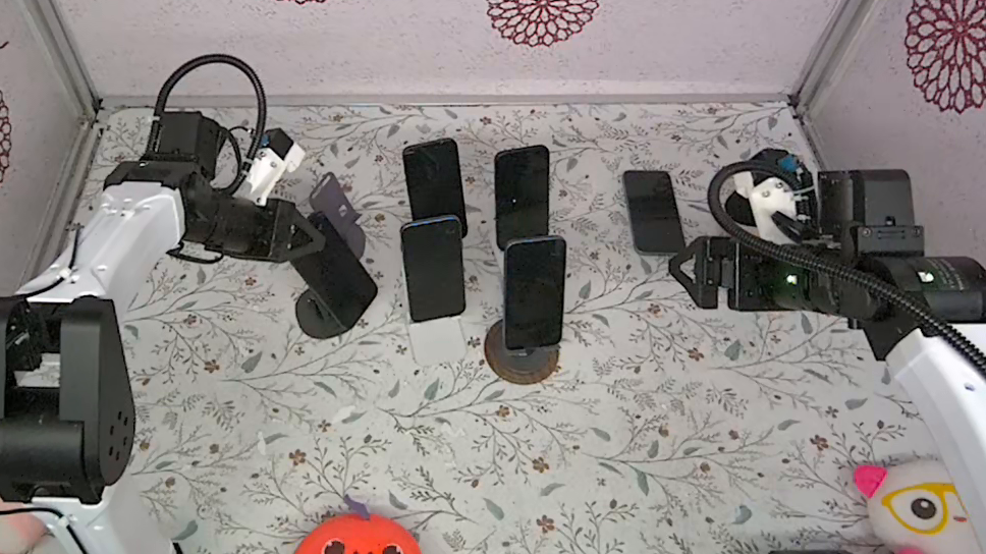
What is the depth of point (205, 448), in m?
0.884
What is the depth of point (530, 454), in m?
0.878
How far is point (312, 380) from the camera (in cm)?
93.4
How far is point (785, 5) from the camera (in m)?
1.149
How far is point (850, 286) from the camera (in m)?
0.544
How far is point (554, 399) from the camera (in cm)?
92.1
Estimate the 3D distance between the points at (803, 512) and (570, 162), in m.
0.547
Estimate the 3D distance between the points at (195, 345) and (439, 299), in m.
0.319
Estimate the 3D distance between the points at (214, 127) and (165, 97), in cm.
5.8
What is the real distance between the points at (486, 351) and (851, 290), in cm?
49.1
